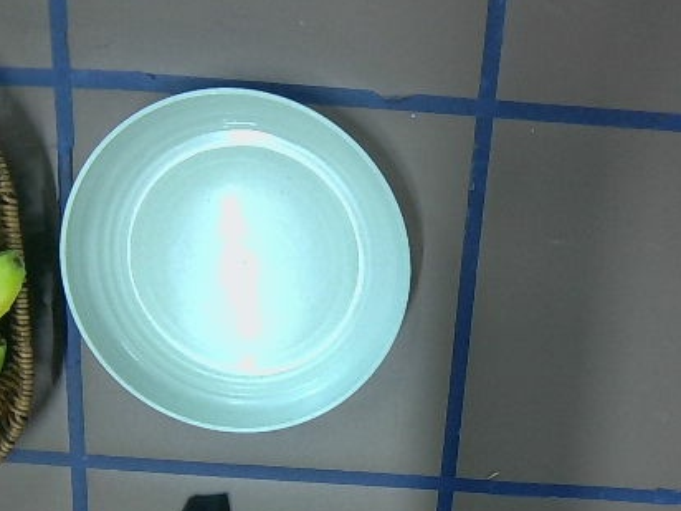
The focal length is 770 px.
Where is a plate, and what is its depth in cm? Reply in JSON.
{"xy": [235, 247], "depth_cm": 45.2}
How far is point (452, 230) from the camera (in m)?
0.457
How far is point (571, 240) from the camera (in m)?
0.460
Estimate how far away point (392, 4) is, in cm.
42.2
